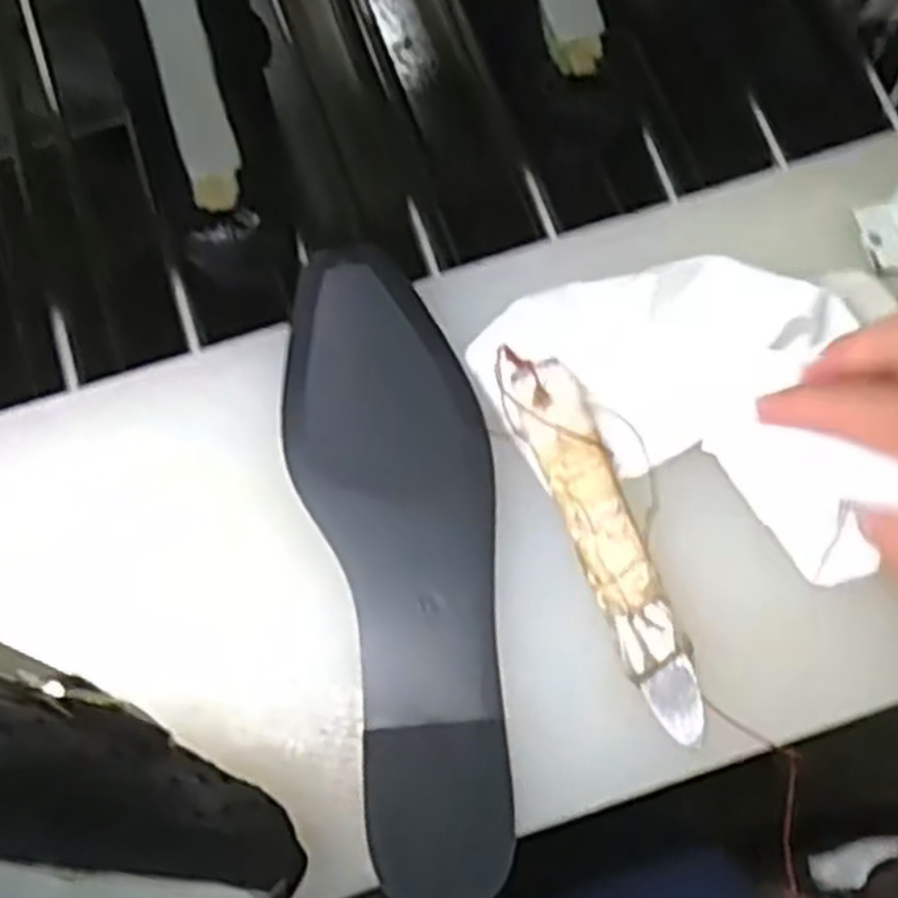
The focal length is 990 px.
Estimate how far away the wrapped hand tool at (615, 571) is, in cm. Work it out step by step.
Edge pixels: (510, 348), (693, 744)
True span across the view ~ 17.7 cm
Span in the image = sqrt((693 - 510)**2 + (744 - 348)**2) = 436 px
Distance = focal length * true span / span in the image = 990 * 17.7 / 436 = 40.2 cm
